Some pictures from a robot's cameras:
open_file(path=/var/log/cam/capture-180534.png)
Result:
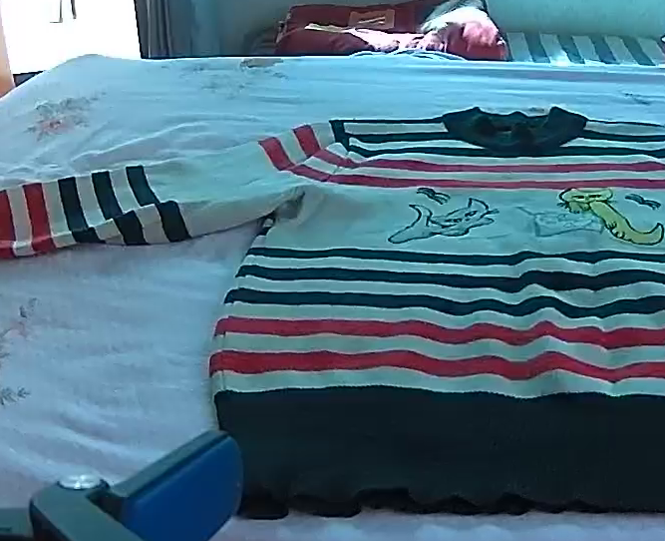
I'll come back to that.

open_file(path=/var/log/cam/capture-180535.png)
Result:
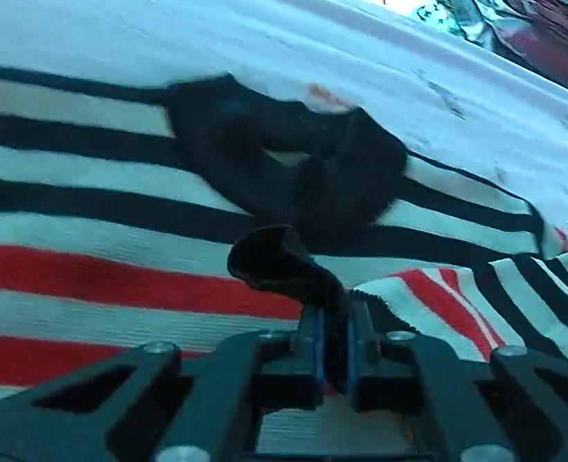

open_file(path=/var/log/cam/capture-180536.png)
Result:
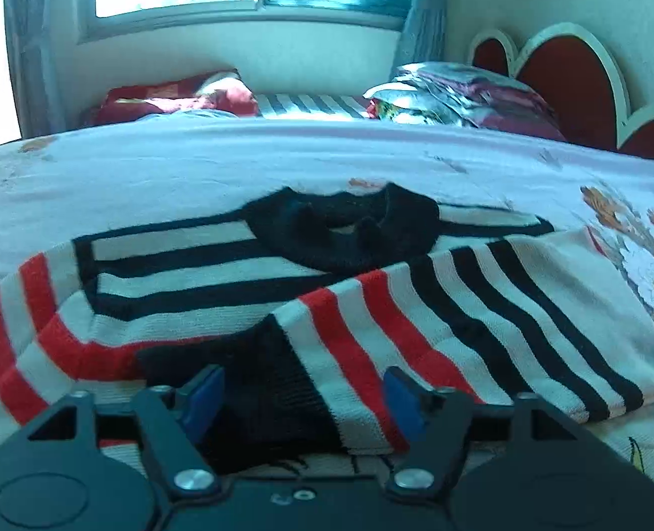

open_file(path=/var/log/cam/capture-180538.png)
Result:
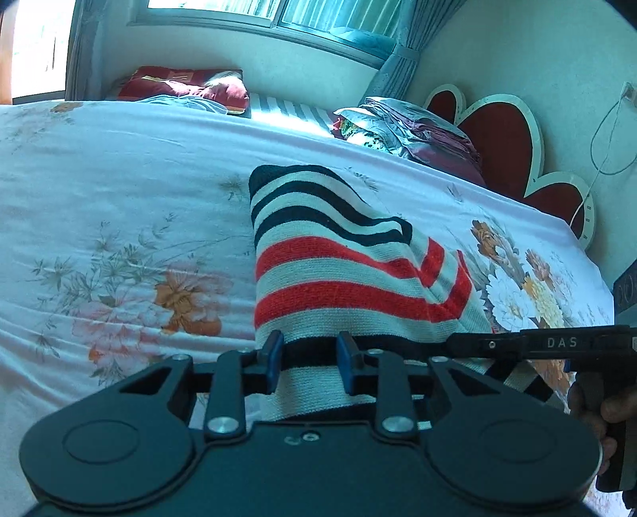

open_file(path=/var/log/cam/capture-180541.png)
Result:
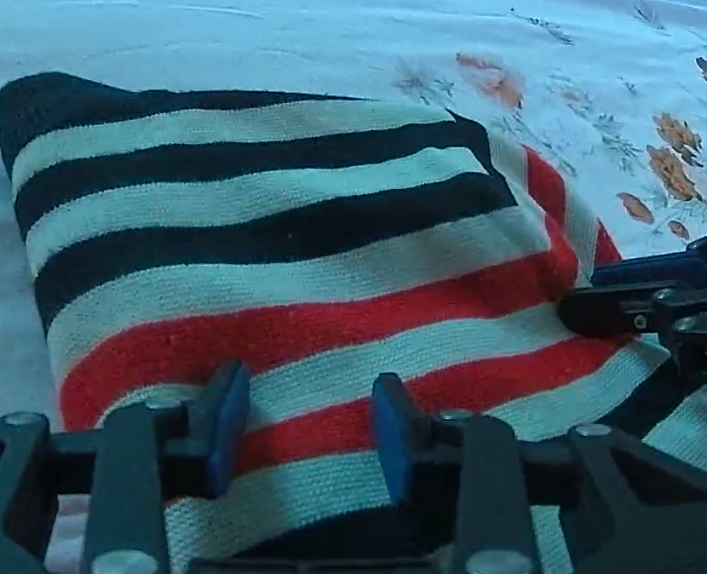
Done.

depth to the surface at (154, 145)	20.2 cm.
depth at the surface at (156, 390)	14.6 cm.
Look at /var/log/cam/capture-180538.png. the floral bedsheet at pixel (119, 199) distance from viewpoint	24.5 cm.
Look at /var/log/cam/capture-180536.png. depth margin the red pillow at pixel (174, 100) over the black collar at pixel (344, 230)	100.3 cm.
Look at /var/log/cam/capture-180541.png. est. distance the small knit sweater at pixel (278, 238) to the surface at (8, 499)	13.1 cm.
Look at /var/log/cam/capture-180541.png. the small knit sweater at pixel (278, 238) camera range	19.1 cm.
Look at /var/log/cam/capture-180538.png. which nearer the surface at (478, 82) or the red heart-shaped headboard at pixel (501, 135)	The red heart-shaped headboard at pixel (501, 135).
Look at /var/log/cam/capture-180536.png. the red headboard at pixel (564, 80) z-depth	120.6 cm.
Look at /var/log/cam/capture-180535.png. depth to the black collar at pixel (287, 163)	29.5 cm.
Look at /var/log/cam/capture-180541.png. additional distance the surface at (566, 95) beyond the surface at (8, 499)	35.8 cm.
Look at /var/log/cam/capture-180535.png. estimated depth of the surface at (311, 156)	28.9 cm.
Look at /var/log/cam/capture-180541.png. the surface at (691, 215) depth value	37.3 cm.
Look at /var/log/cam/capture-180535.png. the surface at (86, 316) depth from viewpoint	19.1 cm.
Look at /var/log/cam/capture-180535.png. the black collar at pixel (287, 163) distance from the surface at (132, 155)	9.0 cm.
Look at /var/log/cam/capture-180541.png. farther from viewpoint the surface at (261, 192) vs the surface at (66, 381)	The surface at (261, 192).
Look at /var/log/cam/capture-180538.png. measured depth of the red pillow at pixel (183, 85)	113.0 cm.
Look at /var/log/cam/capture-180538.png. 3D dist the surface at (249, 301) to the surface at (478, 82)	203.6 cm.
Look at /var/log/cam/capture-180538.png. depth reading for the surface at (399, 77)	157.3 cm.
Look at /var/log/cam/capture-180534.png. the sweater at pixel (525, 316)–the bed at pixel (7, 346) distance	38.6 cm.
